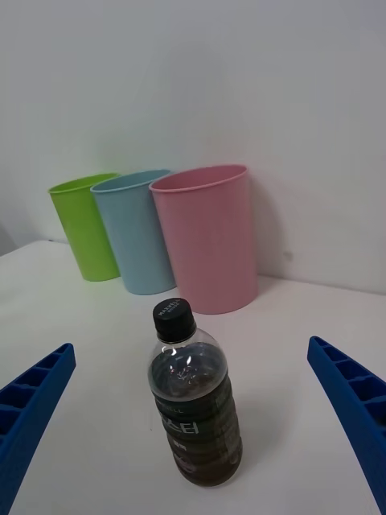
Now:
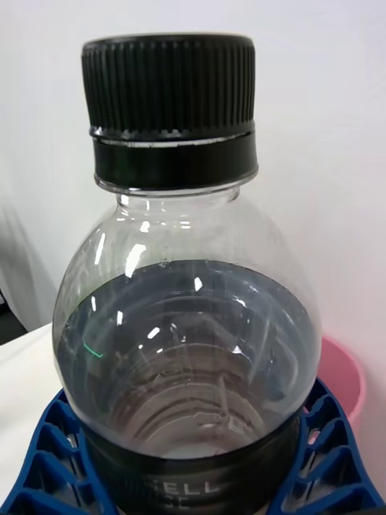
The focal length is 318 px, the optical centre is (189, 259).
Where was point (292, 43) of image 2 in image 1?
out of view
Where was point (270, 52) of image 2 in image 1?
out of view
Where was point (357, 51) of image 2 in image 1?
out of view
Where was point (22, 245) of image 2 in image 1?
out of view
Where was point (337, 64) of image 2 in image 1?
out of view
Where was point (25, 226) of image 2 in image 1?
out of view
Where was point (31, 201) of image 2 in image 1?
out of view
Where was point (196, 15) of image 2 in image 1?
out of view
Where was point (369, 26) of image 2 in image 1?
out of view
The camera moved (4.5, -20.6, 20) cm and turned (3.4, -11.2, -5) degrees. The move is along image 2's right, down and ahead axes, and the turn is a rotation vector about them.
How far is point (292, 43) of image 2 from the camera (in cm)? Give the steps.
In image 1: out of view, so can't triangulate
Depth by eye ≈ 27.3 cm
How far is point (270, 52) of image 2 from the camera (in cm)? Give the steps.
In image 1: out of view, so can't triangulate
Depth by eye ≈ 28.9 cm
